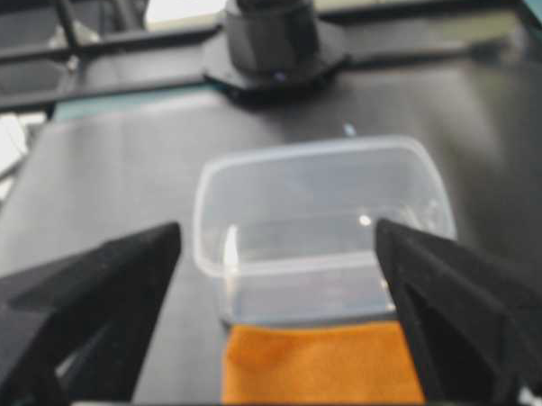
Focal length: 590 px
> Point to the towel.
x=320, y=364
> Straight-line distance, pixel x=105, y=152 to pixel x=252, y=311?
29.4 cm
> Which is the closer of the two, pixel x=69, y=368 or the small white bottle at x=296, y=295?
This photo doesn't show any small white bottle.
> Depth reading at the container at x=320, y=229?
51.0 cm
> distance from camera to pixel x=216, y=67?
71.9 cm
